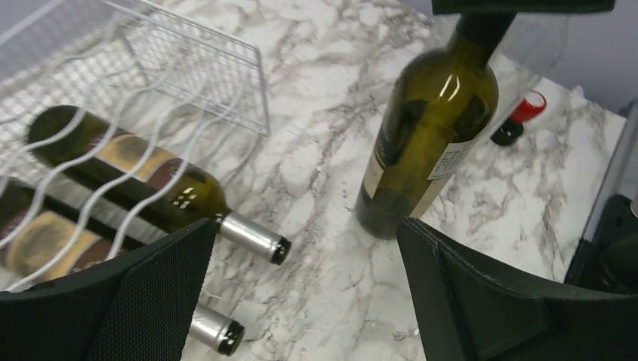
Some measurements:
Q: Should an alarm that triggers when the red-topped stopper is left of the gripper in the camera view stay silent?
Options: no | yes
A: yes
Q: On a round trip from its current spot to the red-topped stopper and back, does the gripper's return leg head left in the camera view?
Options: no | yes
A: yes
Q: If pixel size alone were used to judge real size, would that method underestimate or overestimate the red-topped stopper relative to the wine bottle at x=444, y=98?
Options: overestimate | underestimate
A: underestimate
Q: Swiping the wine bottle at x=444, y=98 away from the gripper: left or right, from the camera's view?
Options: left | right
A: right
